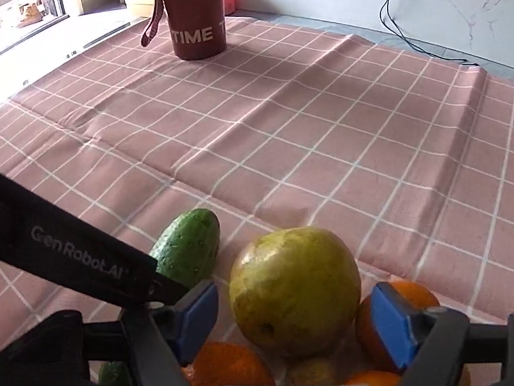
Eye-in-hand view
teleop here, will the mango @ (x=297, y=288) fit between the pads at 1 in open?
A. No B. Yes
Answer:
A. No
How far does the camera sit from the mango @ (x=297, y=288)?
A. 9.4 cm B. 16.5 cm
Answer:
B. 16.5 cm
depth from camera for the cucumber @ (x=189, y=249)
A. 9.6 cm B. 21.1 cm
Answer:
B. 21.1 cm
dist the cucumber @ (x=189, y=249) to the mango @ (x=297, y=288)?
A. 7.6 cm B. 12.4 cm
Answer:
A. 7.6 cm
